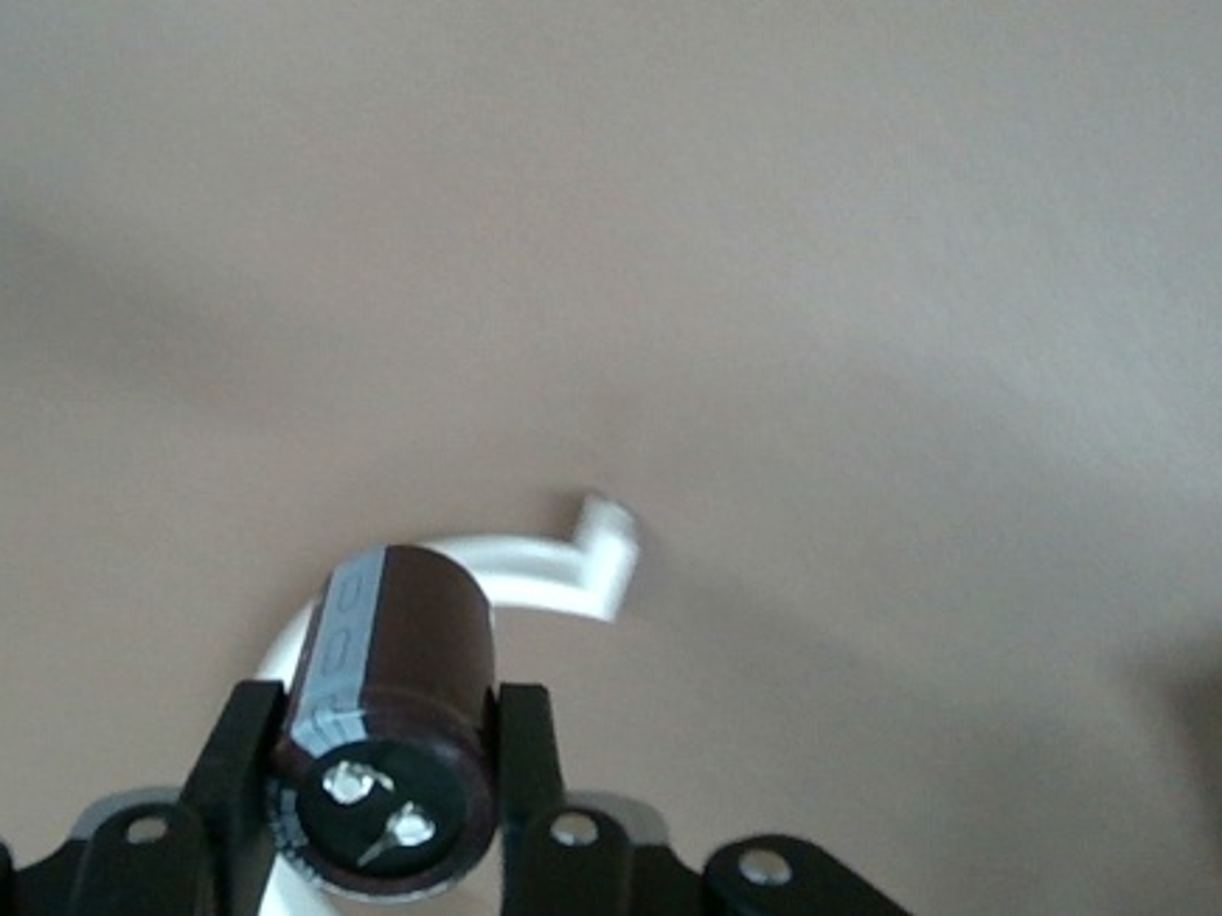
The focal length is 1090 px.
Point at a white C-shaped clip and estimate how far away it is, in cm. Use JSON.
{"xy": [518, 585], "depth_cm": 29.9}
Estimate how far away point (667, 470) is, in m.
0.314
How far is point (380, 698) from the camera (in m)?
0.134
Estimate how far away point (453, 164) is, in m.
0.298
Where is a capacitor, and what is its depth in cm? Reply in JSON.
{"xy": [391, 687], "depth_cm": 13.6}
